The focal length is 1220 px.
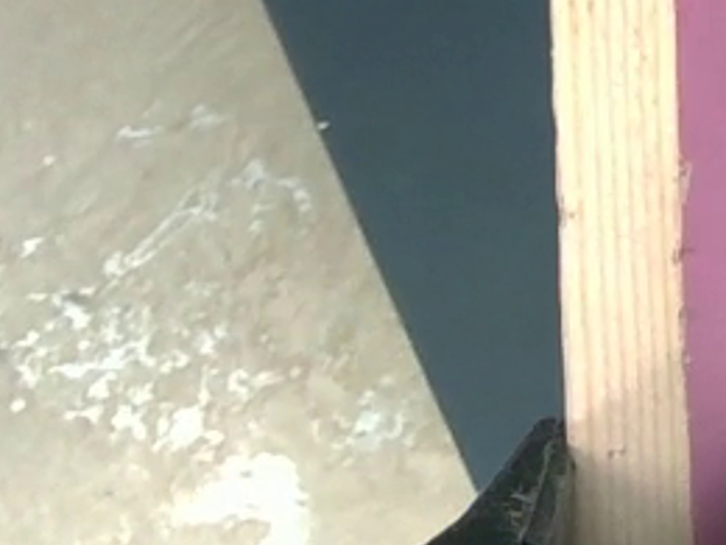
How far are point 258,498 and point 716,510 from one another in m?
0.216

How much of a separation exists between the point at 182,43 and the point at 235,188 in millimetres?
38

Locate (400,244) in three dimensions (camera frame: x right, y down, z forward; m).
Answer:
(0.009, -0.006, 0.272)

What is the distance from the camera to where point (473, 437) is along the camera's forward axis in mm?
270

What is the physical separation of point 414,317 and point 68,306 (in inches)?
4.10

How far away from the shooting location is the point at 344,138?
0.273 m

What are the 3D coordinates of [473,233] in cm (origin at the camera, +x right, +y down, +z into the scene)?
(2.4, -0.9, 26.8)

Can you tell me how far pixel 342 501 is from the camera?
322 millimetres

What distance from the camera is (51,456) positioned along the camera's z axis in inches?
13.27

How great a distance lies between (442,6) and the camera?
0.267 meters

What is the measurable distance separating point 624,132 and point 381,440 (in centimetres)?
20.6

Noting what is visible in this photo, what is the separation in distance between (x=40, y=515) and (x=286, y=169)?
109 millimetres

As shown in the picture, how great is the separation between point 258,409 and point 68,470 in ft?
0.167

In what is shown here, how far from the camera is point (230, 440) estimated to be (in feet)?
1.073

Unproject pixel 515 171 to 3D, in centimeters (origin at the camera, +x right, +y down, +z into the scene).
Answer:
(3.3, -2.2, 26.5)

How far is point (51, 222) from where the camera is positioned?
0.334m

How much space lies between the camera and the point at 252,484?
0.326 m

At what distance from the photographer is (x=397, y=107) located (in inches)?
10.65
